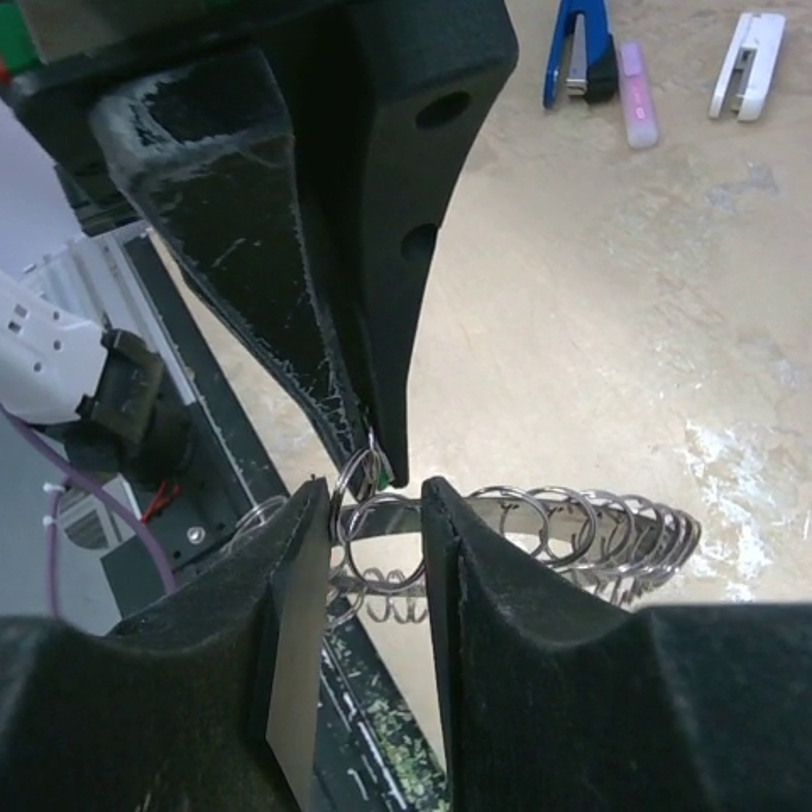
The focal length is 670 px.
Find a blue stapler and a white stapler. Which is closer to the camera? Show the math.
Blue stapler: at (574, 26), depth ≈ 63.4 cm
White stapler: at (755, 43), depth ≈ 55.8 cm
Depths: 55.8 < 63.4
Answer: white stapler
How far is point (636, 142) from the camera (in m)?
0.573
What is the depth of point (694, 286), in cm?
51.0
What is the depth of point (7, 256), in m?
0.681
